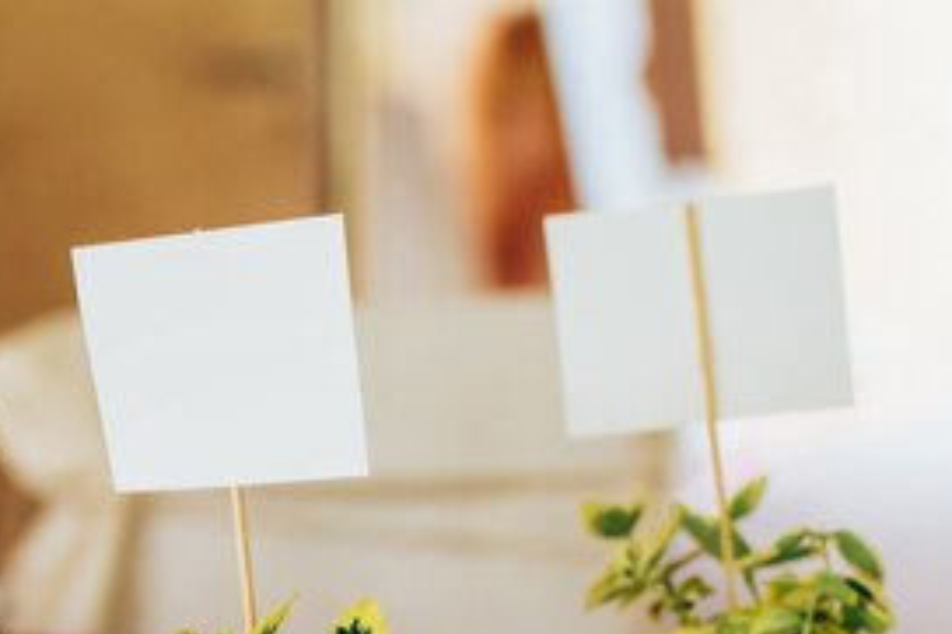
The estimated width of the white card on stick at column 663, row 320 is 11 cm.
